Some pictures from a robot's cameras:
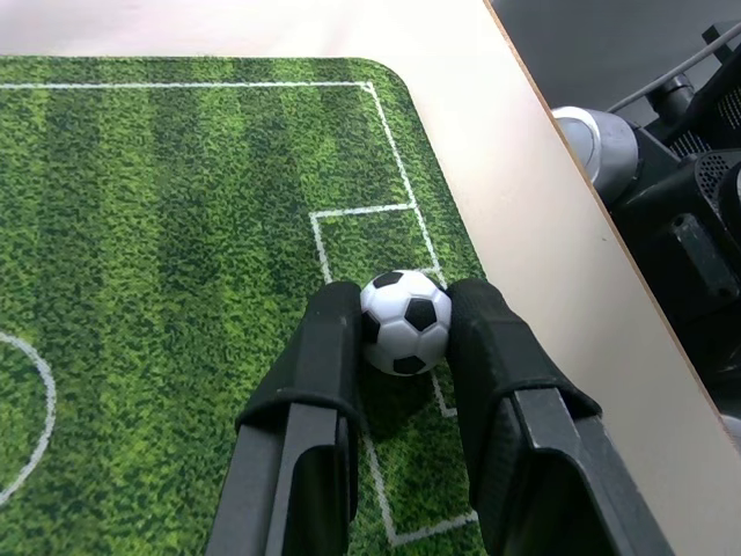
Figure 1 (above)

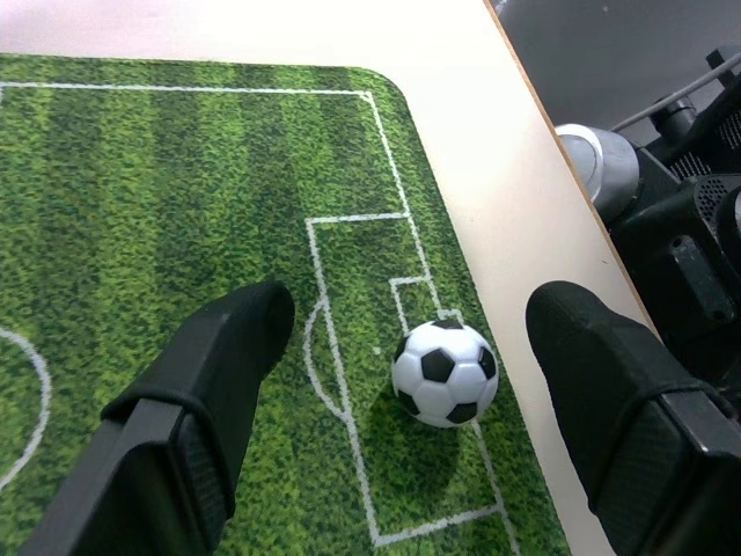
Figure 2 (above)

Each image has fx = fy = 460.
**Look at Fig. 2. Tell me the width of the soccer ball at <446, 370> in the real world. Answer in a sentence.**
Edge to edge, the soccer ball at <446, 370> spans 2.1 cm.

